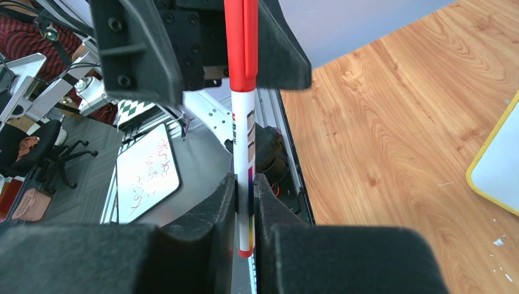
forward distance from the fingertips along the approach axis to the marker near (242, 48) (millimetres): 11
